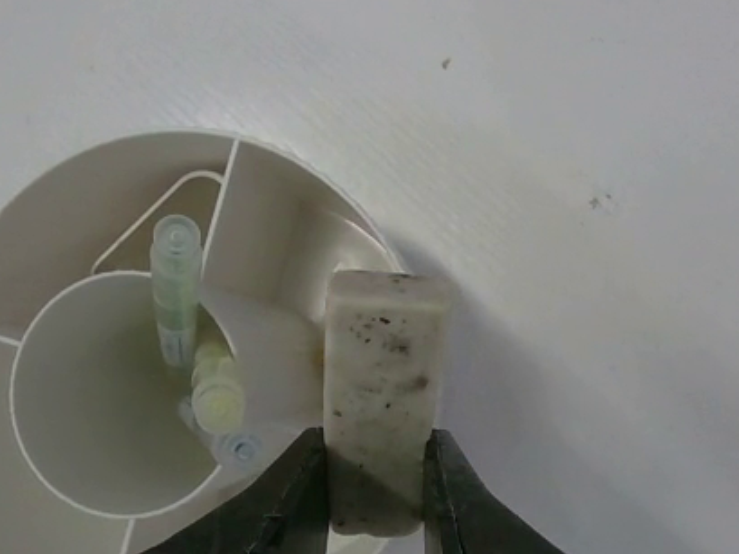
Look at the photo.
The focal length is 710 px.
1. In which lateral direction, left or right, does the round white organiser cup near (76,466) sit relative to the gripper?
Left.
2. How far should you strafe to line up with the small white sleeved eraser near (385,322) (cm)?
0.3 centimeters right.
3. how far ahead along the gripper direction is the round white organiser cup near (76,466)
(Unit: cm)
1.5 centimeters.
